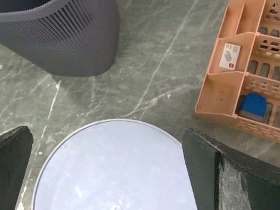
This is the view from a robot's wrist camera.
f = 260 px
[request] Estimate how far from the lens the light grey smooth round bin at pixel x=115, y=185 is. In millimetres, please.
[reply] 276
[request] Estimate how far the light grey smooth round bin at pixel x=115, y=185 sits to the left or right of the gripper tips. In millimetres, please.
[reply] right by 5
